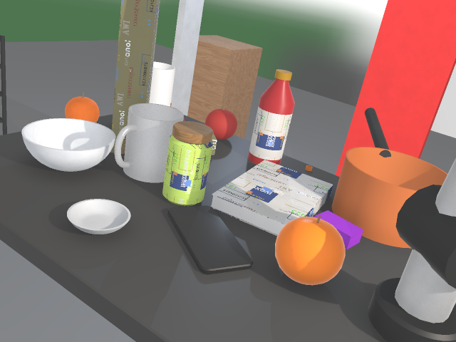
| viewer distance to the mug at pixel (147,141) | 27.4 in |
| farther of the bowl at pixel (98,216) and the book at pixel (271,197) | the book |
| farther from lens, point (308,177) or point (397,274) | point (308,177) |
